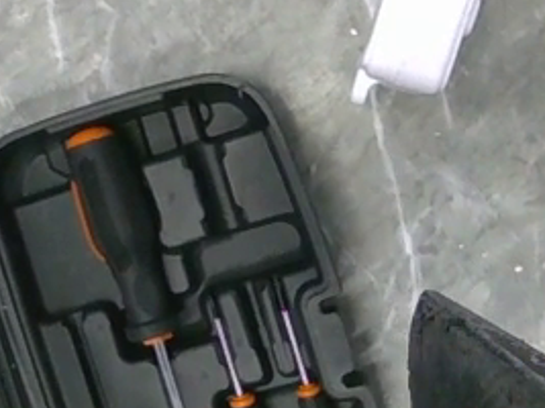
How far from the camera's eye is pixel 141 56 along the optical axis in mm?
406

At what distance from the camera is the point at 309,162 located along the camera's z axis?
403 millimetres

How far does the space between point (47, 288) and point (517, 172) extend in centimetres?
21.7

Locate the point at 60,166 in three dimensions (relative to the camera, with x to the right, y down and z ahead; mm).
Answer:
(-99, -17, 400)

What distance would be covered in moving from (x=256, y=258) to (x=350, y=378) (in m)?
0.065

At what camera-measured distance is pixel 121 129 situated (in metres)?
0.398

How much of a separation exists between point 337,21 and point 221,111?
65 mm

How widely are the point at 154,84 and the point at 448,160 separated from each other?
0.448 feet

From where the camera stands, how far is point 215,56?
1.320 feet

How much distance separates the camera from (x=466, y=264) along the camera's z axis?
0.399 metres

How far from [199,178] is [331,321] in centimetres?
8.4

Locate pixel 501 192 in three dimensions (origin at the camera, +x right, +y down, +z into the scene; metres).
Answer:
(0.098, -0.005, 0.394)

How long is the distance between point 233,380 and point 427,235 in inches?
4.22

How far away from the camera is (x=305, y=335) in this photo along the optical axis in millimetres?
382

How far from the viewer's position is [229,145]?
0.381 metres

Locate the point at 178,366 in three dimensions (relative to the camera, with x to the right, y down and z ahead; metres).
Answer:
(-0.043, 0.073, 0.393)

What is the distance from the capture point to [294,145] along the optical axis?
402 millimetres

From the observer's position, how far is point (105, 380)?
399mm
